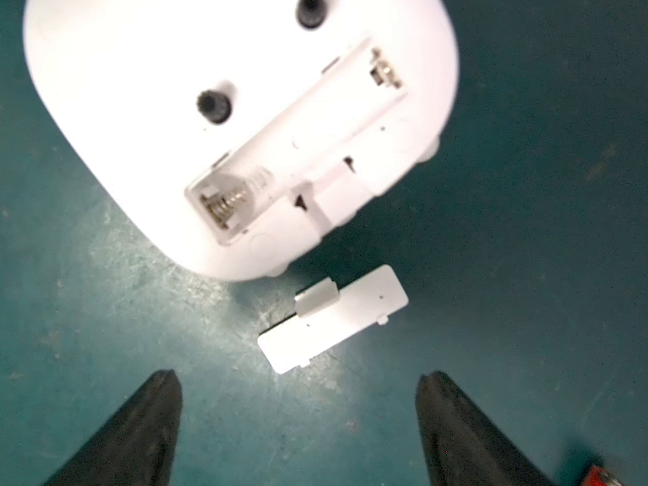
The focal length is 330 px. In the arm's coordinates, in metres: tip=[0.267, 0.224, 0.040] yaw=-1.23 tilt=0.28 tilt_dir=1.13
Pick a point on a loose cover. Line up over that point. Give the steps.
Loose cover: pixel (334, 319)
Spot straight below the gripper: (307, 321)
Gap right in the image ≈ 0.010 m
Gap up in the image ≈ 0.002 m
Image right, in the arm's axes = (cos(yaw), sin(yaw)) = (cos(-1.23), sin(-1.23)) = (0.334, -0.942)
Image up, in the arm's axes = (-sin(yaw), cos(yaw)) = (0.942, 0.334)
Move = gap right × image right + gap up × image up = 0.010 × (0.334, -0.942) + 0.002 × (0.942, 0.334) = (0.005, -0.009) m
Target = tip + move = (0.267, 0.224) + (0.005, -0.009) = (0.272, 0.215) m
Distance to move = √(0.005² + (-0.009)²) = 0.010 m
Already lined up (within 0.02 m)? 0.010 < 0.02, so yes
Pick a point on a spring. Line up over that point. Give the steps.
Spring: pixel (230, 205)
Spot straight below the gripper: (307, 321)
Gap right in the image ≈ -0.026 m
Gap up in the image ≈ 0.042 m
Image right, in the arm's axes = (cos(yaw), sin(yaw)) = (cos(-1.23), sin(-1.23)) = (0.334, -0.942)
Image up, in the arm's axes = (-sin(yaw), cos(yaw)) = (0.942, 0.334)
Move = gap right × image right + gap up × image up = -0.026 × (0.334, -0.942) + 0.042 × (0.942, 0.334) = (0.031, 0.039) m
Target = tip + move = (0.267, 0.224) + (0.031, 0.039) = (0.298, 0.263) m
Distance to move = √(0.031² + 0.039²) = 0.050 m
Already lined up (within 0.02 m)? 0.050 ≥ 0.02, so no
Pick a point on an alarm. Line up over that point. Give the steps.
Alarm: pixel (227, 91)
Spot straight below the gripper: (307, 321)
Gap right in the image ≈ -0.024 m
Gap up in the image ≈ 0.077 m
Image right, in the arm's axes = (cos(yaw), sin(yaw)) = (cos(-1.23), sin(-1.23)) = (0.334, -0.942)
Image up, in the arm's axes = (-sin(yaw), cos(yaw)) = (0.942, 0.334)
Move = gap right × image right + gap up × image up = -0.024 × (0.334, -0.942) + 0.077 × (0.942, 0.334) = (0.065, 0.048) m
Target = tip + move = (0.267, 0.224) + (0.065, 0.048) = (0.332, 0.272) m
Distance to move = √(0.065² + 0.048²) = 0.081 m
Already lined up (within 0.02 m)? 0.081 ≥ 0.02, so no
